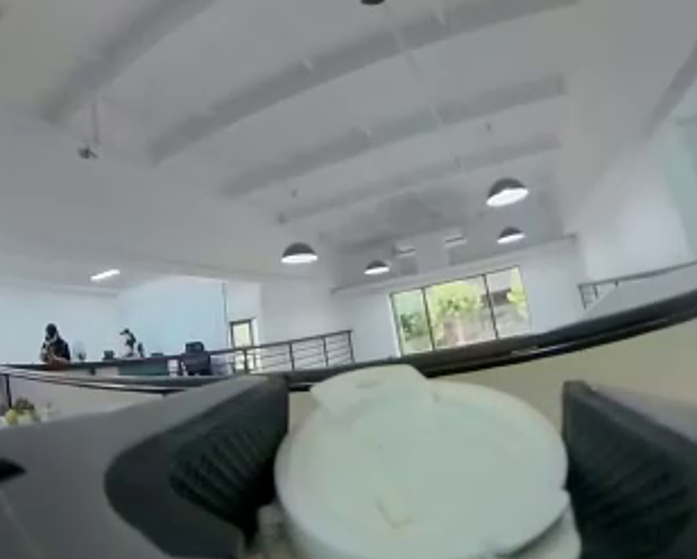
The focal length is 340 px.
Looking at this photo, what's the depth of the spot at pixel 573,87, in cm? 305.0 centimeters.
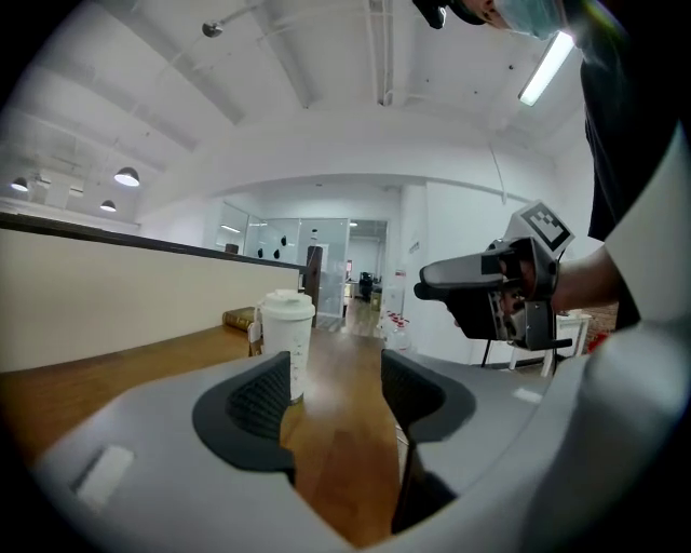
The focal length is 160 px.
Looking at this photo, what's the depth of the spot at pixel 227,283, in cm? 57.3 centimeters.
